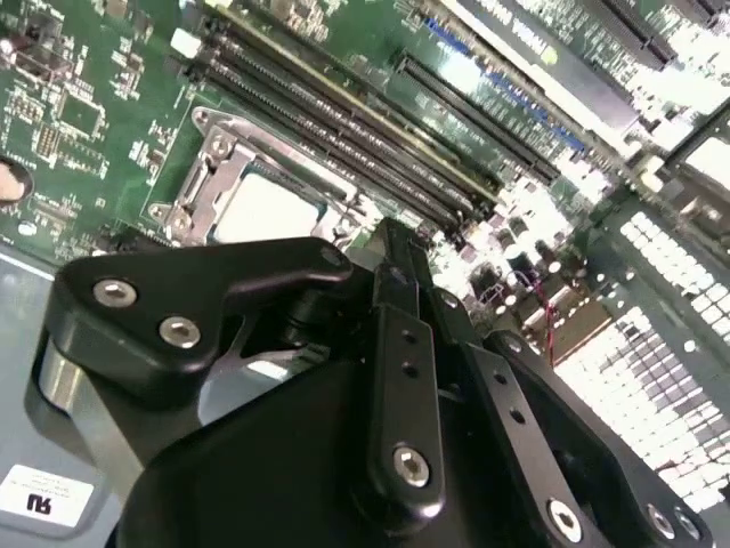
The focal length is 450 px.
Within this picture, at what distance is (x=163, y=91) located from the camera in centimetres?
19.2

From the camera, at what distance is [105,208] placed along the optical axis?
0.732 ft

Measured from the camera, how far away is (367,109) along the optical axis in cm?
19.5

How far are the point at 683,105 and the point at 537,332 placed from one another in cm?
12.9

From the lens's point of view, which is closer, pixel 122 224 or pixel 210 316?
pixel 210 316

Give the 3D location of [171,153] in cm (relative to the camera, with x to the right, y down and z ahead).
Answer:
(-8.9, -5.5, 20.8)

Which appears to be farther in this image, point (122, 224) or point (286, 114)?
point (122, 224)

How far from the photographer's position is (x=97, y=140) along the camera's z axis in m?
0.204

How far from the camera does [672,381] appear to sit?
0.183 m

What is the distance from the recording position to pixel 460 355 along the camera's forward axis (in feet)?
0.321

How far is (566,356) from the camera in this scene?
0.235 metres

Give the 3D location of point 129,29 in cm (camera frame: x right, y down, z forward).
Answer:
(-9.3, -9.7, 17.8)

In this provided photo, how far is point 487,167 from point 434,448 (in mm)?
171

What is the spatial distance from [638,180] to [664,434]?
103mm

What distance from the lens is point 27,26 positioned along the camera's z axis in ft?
0.571

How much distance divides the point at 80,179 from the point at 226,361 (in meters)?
0.172

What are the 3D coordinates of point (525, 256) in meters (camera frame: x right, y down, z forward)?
(0.087, -0.008, 0.242)

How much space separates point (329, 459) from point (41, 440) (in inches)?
7.01

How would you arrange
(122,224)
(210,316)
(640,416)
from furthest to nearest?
(122,224) > (640,416) > (210,316)

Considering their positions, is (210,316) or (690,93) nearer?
(210,316)

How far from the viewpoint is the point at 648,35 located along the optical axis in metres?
0.173

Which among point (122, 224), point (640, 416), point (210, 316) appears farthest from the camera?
point (122, 224)

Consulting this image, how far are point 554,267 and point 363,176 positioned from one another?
0.110 m
